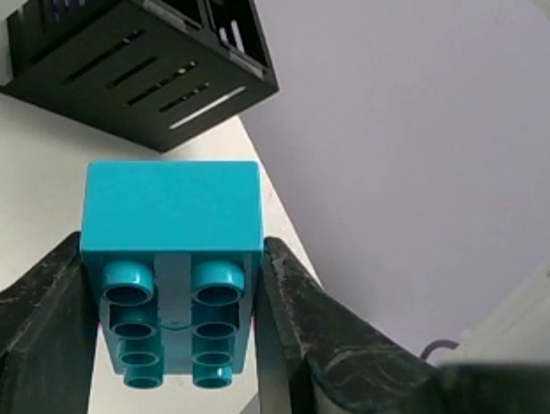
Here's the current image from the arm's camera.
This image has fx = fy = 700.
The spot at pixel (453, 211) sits 80.4 cm from the camera.
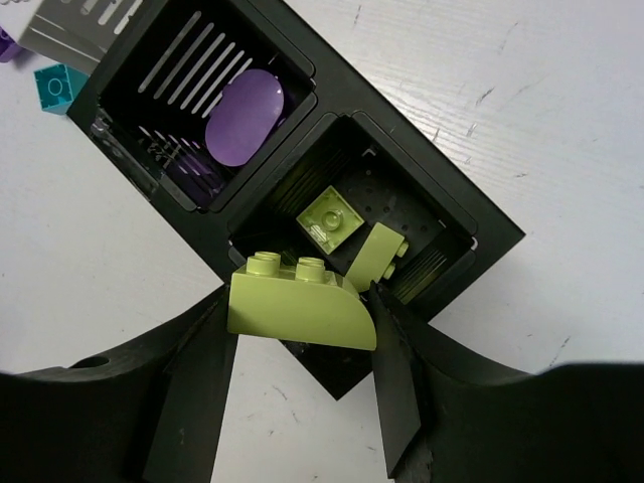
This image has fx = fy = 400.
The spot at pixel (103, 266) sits 34.4 cm from the camera.
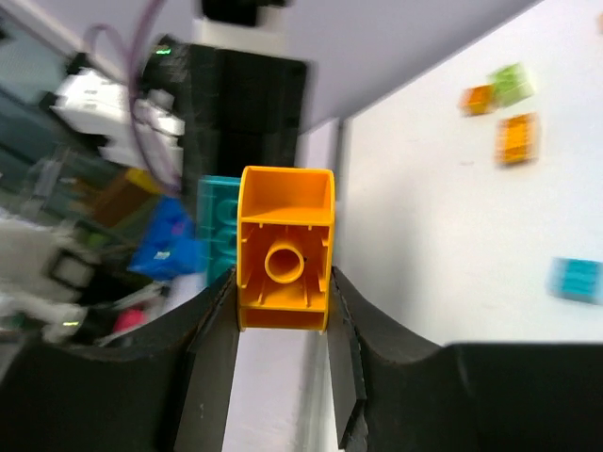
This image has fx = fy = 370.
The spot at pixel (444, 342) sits 7.4 cm from the camera.
